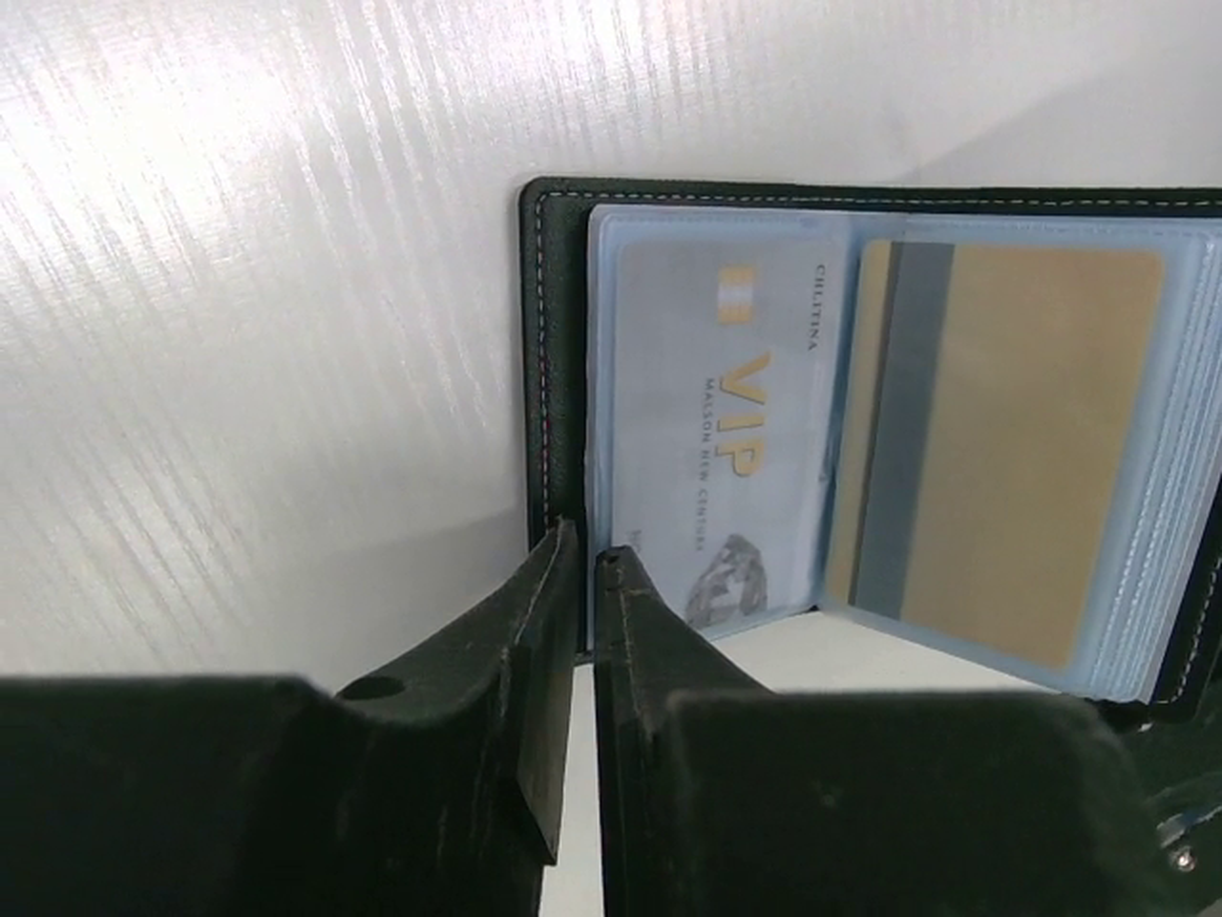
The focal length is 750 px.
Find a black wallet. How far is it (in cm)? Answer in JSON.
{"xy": [554, 209], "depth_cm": 13.8}
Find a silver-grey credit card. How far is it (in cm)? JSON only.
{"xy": [728, 325], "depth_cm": 15.0}
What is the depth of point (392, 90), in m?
0.13
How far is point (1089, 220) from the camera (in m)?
0.14
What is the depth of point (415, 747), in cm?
4.7
